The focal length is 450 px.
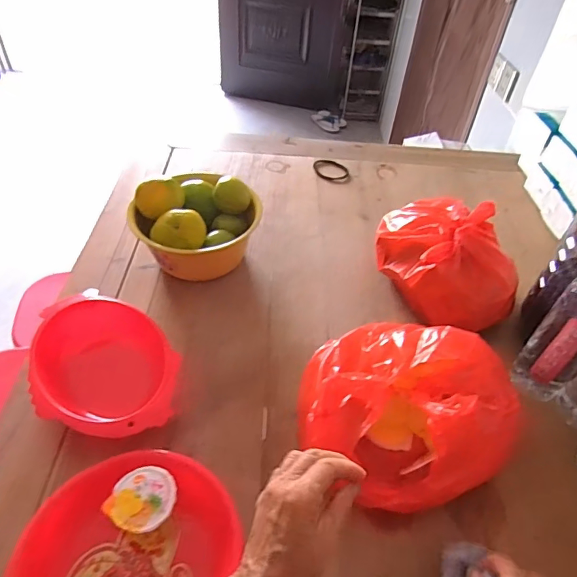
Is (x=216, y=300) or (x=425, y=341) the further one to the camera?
(x=216, y=300)

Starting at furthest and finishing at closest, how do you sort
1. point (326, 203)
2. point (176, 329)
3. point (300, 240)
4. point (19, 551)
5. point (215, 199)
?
point (326, 203) > point (300, 240) > point (215, 199) > point (176, 329) > point (19, 551)

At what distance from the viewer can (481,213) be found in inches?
24.73

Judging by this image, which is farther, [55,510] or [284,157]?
[284,157]

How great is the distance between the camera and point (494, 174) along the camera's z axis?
0.93m

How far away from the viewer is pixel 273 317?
0.62 meters

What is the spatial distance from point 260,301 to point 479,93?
1268 mm

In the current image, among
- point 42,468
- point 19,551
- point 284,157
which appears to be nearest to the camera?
point 19,551

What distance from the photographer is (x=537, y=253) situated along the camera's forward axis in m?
0.75

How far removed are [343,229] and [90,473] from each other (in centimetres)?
51.9

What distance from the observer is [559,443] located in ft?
1.67

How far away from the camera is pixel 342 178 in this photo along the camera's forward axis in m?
0.88

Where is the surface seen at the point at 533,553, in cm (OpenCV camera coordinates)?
(23.5, 25.4, 43.4)

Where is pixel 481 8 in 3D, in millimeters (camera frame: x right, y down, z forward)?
(632, -916, 1476)

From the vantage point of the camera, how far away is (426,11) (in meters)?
2.00

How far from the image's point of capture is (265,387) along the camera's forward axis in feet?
1.81

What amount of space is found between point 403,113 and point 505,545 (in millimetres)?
2238

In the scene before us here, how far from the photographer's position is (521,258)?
76.5 centimetres

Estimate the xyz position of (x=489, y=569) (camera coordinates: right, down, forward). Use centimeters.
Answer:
(16.9, 23.7, 38.1)

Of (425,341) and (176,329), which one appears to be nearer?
(425,341)

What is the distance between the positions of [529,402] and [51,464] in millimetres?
545

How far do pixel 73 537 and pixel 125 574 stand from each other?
0.06 m

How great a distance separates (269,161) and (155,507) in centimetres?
67.8
